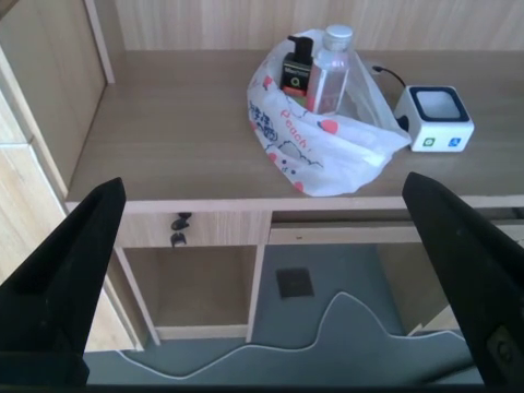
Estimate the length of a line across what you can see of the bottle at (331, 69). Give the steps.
True size ≈ 4.8 cm
Opposite edges: (313, 66), (347, 73)
Apparent size = sqrt((347 - 313)^2 + (73 - 66)^2) = 35 px
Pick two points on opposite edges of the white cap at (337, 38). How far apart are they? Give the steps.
True size ≈ 3.7 cm
Opposite edges: (323, 38), (352, 38)
Apparent size = 352 - 323 = 29 px
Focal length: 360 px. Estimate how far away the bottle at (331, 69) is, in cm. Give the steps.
Distance = focal length * true size / apparent size = 360 * 4.8 / 35 = 49.4 cm
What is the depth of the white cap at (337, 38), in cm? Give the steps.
Distance = focal length * true size / apparent size = 360 * 3.7 / 29 = 45.9 cm
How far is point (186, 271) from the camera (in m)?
1.032
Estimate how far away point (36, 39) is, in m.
0.431
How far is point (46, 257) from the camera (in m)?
0.091
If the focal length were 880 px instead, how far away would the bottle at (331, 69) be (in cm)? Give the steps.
Distance = focal length * true size / apparent size = 880 * 4.8 / 35 = 120.7 cm
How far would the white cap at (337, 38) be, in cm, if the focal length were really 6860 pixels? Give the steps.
Distance = focal length * true size / apparent size = 6860 * 3.7 / 29 = 875.2 cm
